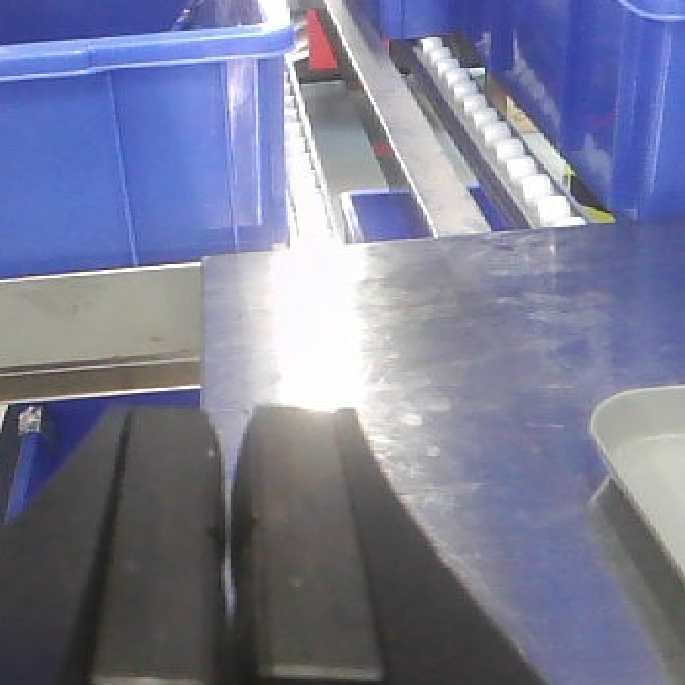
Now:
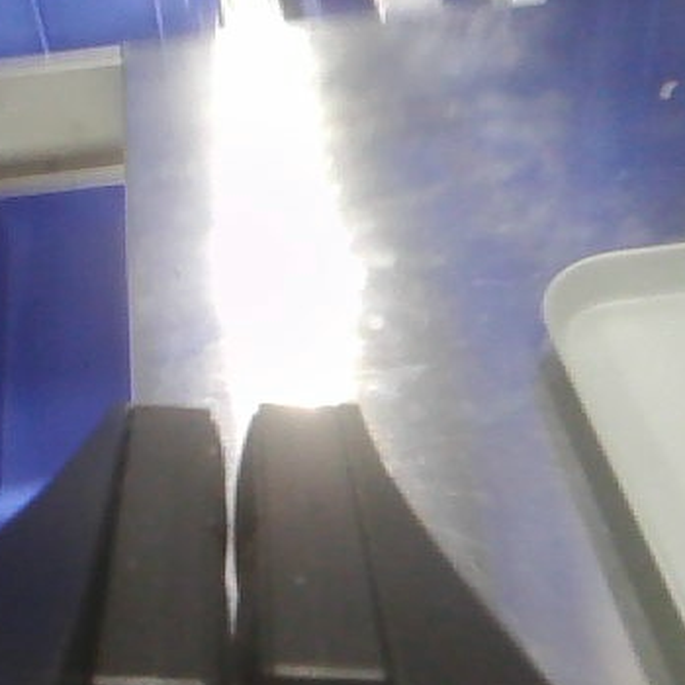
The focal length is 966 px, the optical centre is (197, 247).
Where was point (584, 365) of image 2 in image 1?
[634, 481]
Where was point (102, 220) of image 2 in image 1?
hidden
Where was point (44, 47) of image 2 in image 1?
[134, 264]
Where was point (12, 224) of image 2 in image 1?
hidden
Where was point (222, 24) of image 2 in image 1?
[288, 246]
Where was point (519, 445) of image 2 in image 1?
[574, 546]
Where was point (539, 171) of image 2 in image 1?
[585, 344]
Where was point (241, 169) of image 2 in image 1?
[306, 339]
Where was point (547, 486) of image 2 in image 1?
[602, 579]
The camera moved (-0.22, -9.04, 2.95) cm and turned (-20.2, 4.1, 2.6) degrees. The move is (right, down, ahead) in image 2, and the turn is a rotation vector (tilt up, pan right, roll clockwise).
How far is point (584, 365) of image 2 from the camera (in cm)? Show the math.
Match in image 1: (634, 481)
Lens distortion: small
Corrected for the turn = (634, 481) rotated by (20.2, -4.1, -2.6) degrees = (548, 116)
Shift in y = 116 - 365 = -249 px
Pixels from centre = 116 - 247 = -131 px
Depth = (focal length * move down - pixels from centre * move ahead) / shift = (966 * (-9.04) - (-131) * 2.95) / (-249) = (-8732.64 - (-386.45)) / (-249) = -8346.19 / (-249) = 33.5 cm
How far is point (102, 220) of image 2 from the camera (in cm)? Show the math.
Match in image 1: hidden, so can't triangulate
Estimated depth ≈ 123.3 cm
